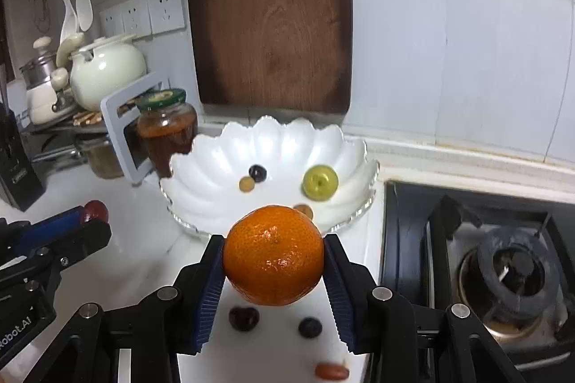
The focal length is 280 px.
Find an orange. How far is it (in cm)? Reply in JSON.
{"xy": [273, 255], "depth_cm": 10.0}
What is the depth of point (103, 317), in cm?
6.3
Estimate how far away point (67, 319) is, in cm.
22.3
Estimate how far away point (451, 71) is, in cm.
33.9
